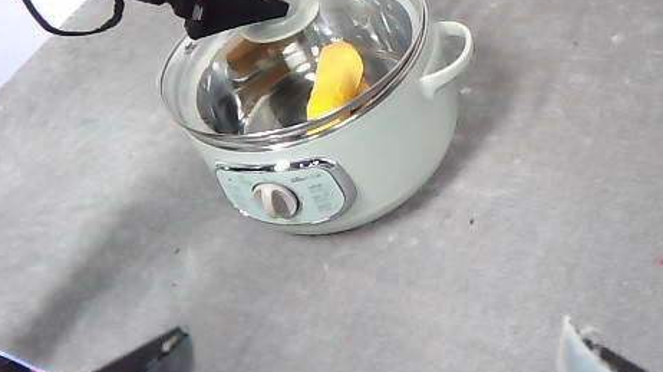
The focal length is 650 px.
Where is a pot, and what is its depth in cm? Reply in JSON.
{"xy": [335, 121], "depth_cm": 48.6}
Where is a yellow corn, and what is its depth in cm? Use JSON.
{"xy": [335, 78], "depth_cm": 60.4}
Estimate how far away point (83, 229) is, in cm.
70.1
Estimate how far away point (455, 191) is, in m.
0.592
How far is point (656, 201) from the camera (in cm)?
52.6
